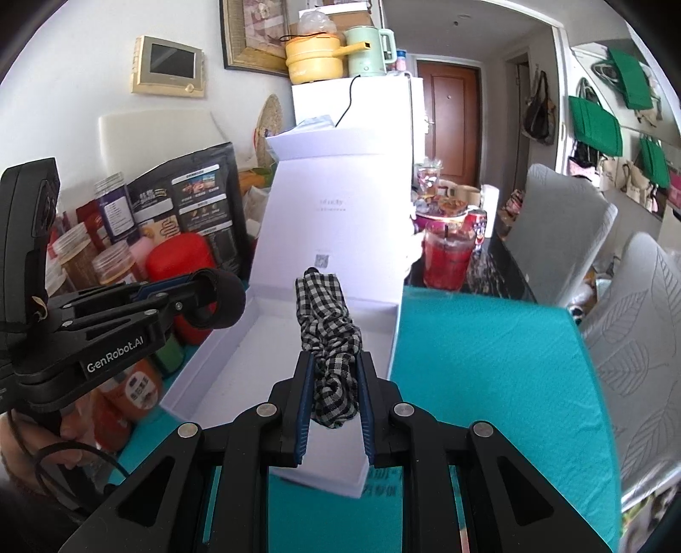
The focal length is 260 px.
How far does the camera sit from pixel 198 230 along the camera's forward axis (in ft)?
1.31

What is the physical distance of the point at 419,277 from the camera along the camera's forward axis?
1.511ft

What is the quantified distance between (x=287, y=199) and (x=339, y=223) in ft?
0.33

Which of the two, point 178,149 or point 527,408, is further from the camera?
point 178,149

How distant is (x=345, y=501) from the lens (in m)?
0.19

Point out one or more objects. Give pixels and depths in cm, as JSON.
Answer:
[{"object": "black-and-white checked scrunchie", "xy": [328, 332], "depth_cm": 12.9}, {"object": "red drink cup", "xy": [447, 260], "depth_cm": 38.2}, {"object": "teal mat", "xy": [490, 383], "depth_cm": 26.6}]

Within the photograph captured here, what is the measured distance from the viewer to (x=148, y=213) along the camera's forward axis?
0.35m

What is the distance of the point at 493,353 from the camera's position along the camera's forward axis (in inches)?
11.72

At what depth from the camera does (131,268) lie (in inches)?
10.08

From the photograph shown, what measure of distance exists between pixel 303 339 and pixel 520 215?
3.130 feet

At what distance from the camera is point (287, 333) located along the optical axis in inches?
14.62

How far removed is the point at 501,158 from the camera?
2.39 meters

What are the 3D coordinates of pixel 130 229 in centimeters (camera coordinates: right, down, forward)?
(-31.5, -9.4, 30.6)

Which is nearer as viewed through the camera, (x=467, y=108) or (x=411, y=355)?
(x=411, y=355)

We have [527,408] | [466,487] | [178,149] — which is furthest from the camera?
[178,149]

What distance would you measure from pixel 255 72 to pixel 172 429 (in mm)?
1055

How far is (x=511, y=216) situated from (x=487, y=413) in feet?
7.71

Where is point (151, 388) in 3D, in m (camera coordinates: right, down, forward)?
(-0.231, 0.124, 0.255)
